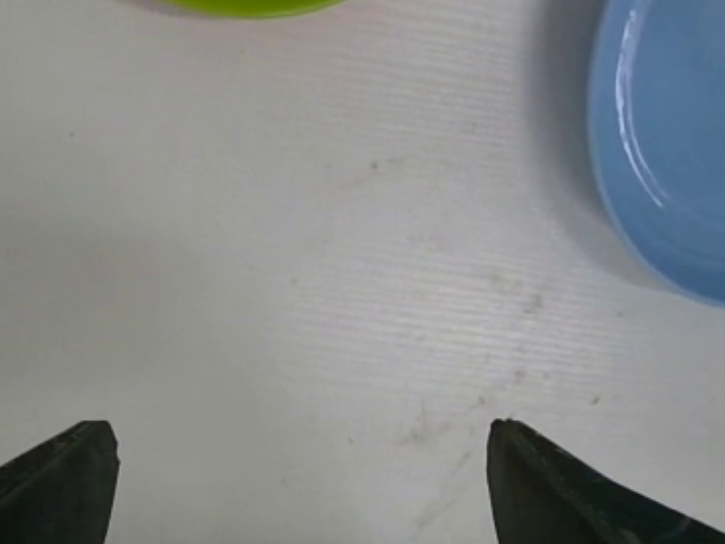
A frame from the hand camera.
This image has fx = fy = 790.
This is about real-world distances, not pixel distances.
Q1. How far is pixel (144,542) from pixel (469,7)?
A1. 26.5 cm

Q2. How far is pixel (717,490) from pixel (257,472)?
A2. 24.3 cm

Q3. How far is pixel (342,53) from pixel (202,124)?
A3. 5.5 cm

